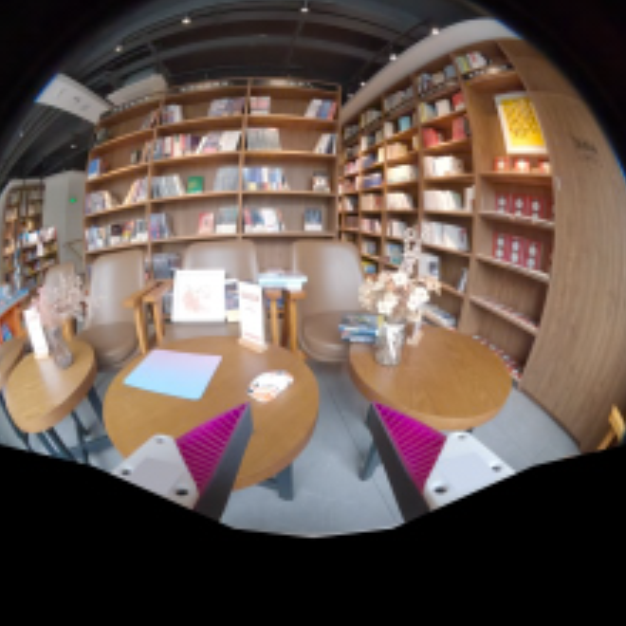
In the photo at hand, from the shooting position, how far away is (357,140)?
3511 millimetres

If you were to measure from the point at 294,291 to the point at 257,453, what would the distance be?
0.741m

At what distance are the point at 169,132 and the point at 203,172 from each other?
596 millimetres

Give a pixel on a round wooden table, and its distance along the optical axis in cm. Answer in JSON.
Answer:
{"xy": [226, 388], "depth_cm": 58.6}

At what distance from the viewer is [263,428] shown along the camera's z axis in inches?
18.64

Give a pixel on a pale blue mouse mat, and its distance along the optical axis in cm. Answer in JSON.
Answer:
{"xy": [172, 371], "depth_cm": 61.7}

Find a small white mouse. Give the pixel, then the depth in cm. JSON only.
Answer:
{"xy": [271, 385], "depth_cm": 57.0}

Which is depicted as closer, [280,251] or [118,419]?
[118,419]

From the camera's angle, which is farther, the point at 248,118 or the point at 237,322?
the point at 248,118

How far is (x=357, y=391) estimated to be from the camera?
4.609 ft

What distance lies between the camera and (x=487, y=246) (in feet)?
5.640

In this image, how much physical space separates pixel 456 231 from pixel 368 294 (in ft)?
6.312

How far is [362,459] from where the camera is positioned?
0.937m

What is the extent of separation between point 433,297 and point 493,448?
6.489 feet

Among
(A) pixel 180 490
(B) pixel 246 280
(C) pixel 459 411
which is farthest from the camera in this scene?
(B) pixel 246 280

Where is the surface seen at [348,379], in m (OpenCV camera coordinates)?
(0.223, 0.420, 1.520)

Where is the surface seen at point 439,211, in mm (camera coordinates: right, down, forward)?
(1226, -977, 2047)

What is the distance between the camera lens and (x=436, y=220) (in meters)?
2.341

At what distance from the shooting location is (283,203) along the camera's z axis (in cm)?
223.5

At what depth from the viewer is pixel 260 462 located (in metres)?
0.389
